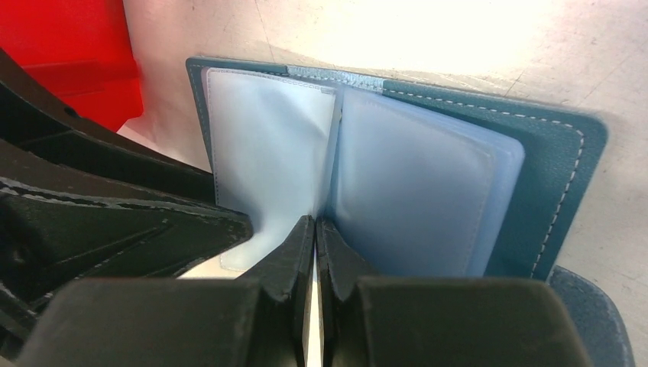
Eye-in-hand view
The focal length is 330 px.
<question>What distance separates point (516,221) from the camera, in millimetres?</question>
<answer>102 millimetres.</answer>
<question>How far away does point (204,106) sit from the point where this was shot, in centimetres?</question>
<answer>16.2 centimetres.</answer>
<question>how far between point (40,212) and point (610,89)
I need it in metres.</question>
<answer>0.166 metres.</answer>
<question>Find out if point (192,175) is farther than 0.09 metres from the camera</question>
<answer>Yes.</answer>
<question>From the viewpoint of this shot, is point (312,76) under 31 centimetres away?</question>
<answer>Yes.</answer>
